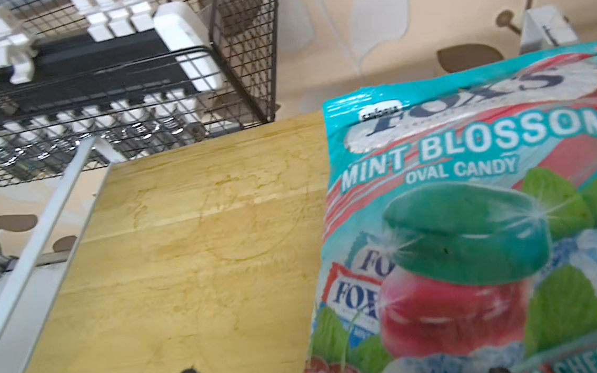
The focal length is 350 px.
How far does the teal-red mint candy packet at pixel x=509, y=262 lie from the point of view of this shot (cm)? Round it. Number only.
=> 9
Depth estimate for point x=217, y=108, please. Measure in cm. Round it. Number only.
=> 25
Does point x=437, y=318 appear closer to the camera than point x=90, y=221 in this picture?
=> Yes
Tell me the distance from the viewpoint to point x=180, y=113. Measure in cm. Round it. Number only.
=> 26
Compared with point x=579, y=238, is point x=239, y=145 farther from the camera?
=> Yes
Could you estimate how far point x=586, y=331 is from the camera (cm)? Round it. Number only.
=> 8
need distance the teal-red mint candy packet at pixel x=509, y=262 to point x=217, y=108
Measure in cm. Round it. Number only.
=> 21
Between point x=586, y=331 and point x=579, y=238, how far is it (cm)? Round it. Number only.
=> 2
